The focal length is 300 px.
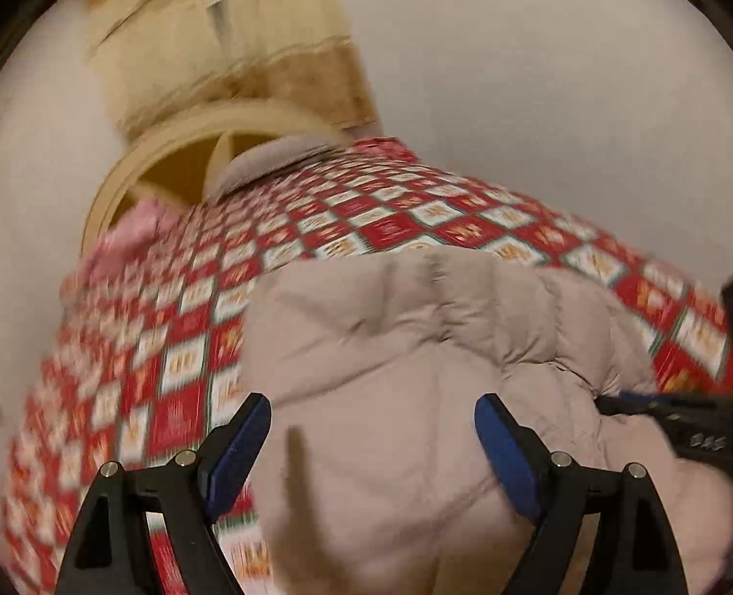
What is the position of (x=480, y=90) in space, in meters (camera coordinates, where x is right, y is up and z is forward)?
(0.614, 1.154, 1.265)

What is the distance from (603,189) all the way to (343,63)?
1487mm

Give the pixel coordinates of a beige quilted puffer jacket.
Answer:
[417,349]

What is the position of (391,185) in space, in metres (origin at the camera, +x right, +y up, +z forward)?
(0.062, 0.287, 0.726)

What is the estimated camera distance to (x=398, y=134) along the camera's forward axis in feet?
5.669

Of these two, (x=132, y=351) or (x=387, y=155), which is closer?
(x=132, y=351)

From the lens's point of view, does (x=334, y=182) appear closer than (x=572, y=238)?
No

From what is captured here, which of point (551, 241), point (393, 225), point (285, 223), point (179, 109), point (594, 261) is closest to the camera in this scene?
point (594, 261)

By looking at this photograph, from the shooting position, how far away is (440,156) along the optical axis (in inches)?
75.18

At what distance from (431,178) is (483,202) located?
23.8 centimetres

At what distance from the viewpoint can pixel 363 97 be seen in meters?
1.473

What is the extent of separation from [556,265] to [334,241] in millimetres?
362

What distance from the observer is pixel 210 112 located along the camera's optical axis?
3.918 feet

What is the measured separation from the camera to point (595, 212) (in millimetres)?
1029

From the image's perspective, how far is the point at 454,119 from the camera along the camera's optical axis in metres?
1.591

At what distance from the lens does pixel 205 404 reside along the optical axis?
281 millimetres

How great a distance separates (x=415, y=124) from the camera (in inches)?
68.14

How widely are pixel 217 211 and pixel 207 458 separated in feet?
3.889
